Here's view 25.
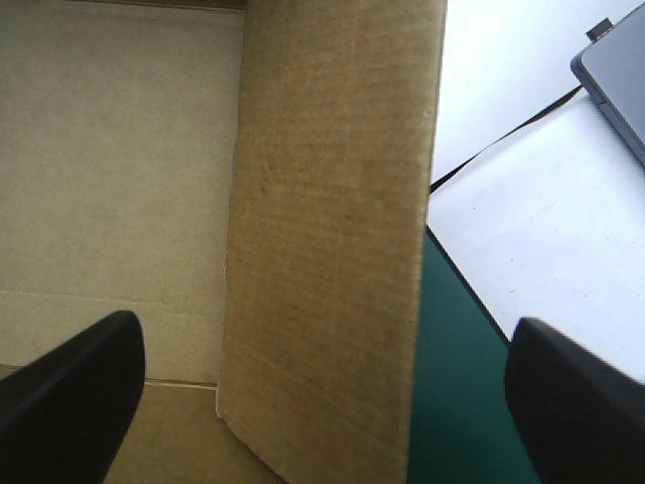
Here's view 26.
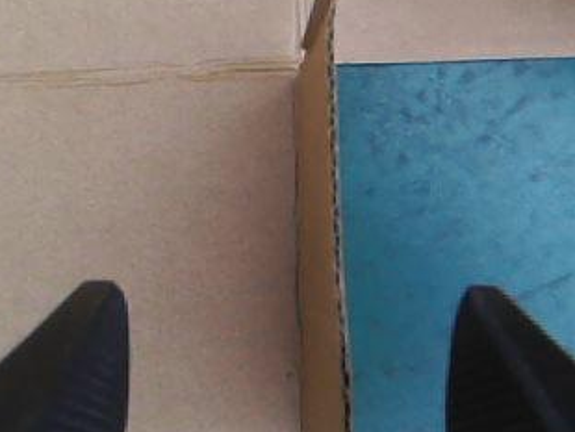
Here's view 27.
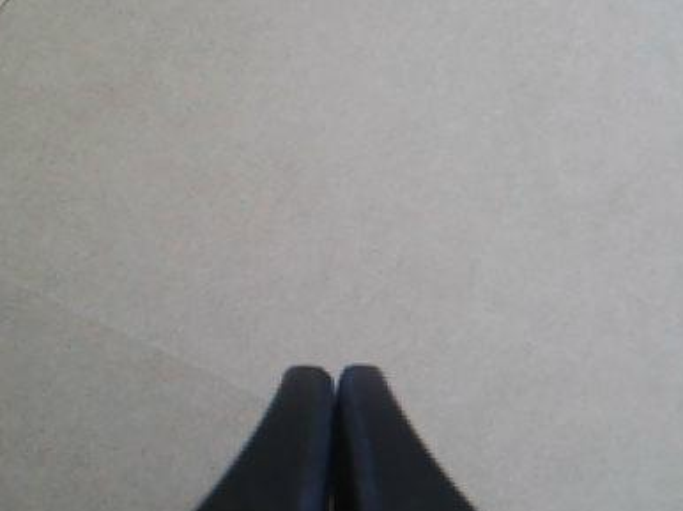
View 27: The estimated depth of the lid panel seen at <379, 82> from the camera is 11.7 inches.
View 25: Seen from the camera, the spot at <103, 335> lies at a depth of 4.0 inches.
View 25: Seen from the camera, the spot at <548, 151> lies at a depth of 10.0 inches.
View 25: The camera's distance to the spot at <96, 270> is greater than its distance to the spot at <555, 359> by 5.8 inches.
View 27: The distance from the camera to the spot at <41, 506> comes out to 9.9 inches.
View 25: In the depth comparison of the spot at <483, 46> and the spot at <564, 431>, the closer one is the spot at <564, 431>.
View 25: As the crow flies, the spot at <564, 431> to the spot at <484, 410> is 6.2 inches.
